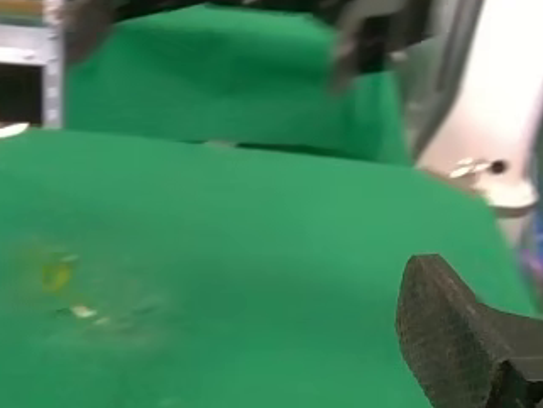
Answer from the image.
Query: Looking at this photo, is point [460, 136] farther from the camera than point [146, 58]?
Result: yes
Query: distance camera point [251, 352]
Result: 0.57 m
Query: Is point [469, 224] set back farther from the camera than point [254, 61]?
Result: no
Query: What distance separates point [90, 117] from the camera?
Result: 1.27 m
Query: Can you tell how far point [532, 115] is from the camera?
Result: 1.67 m
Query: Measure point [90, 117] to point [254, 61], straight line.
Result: 0.30 m
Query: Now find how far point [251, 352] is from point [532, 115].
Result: 1.26 m
